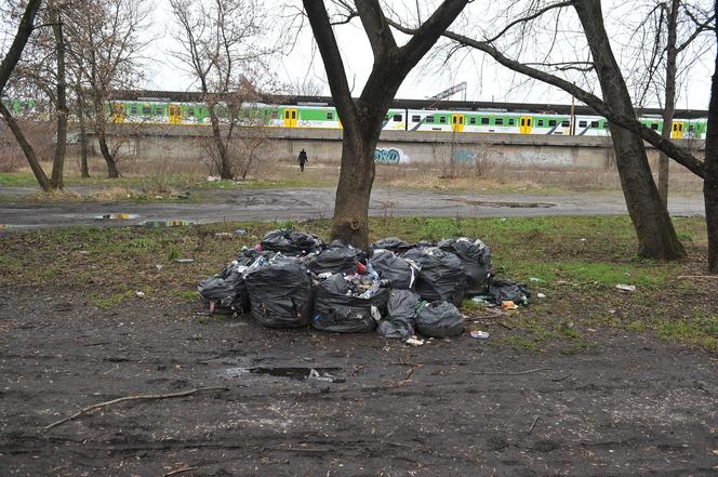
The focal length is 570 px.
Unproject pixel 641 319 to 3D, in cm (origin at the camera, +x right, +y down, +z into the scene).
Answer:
(298, 86, 603)

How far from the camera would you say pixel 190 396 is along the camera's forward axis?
12.8 ft

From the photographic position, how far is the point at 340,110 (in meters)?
7.52

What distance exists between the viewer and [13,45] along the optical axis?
10117mm

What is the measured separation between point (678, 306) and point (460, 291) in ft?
8.47

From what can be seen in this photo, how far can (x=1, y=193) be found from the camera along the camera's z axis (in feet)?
64.8

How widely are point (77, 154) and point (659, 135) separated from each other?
132 ft

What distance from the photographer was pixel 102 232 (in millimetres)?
10820

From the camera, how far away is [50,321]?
216 inches

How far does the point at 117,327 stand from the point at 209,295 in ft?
2.99

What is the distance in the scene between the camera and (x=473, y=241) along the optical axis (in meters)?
6.57

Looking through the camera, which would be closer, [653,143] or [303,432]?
[303,432]

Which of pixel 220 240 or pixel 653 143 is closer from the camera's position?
pixel 653 143

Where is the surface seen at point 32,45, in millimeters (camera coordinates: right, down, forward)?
(-9392, -5545, 16453)

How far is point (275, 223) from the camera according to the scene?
41.5 ft

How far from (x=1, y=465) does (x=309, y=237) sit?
4206 millimetres

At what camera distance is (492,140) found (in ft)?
151

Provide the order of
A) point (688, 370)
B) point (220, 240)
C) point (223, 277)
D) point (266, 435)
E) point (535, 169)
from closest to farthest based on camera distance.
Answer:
1. point (266, 435)
2. point (688, 370)
3. point (223, 277)
4. point (220, 240)
5. point (535, 169)

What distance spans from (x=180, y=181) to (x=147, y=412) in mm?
24769

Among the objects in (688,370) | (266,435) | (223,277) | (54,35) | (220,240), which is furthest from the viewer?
(54,35)

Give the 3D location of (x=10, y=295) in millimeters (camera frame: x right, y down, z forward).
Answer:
(-3878, 637, 6352)

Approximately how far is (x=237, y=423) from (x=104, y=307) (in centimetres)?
308

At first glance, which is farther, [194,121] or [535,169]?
[535,169]
